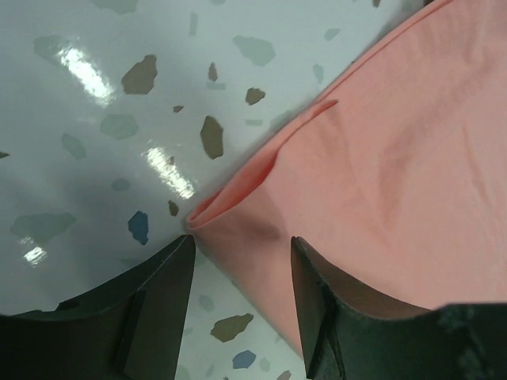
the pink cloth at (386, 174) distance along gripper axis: 0.08 m
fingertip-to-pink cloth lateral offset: 0.10 m to the right
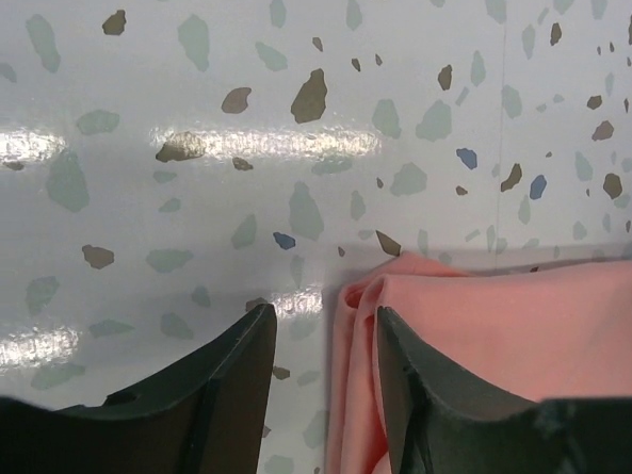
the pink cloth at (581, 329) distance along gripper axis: 0.04 m
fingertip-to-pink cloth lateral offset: 0.15 m to the right
